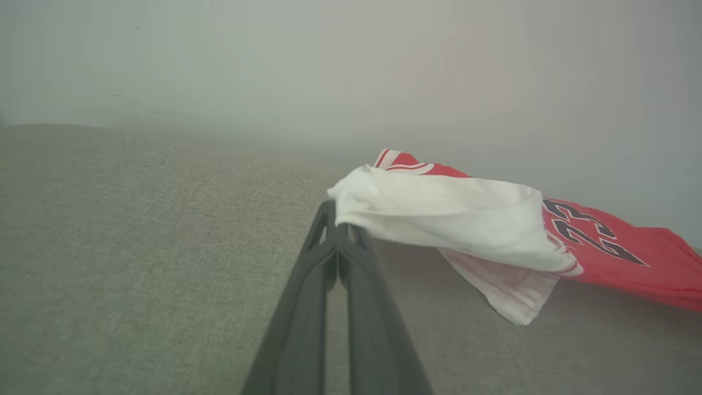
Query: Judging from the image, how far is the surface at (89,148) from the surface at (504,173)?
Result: 0.565 meters.
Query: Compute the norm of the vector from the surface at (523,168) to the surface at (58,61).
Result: 0.756 meters.
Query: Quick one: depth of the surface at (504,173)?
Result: 0.470 meters.
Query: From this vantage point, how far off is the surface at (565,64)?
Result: 0.350 meters.
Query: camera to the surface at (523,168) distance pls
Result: 0.459 meters.
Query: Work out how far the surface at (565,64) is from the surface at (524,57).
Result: 0.057 meters.
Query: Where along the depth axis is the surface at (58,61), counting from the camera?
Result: 0.383 meters.
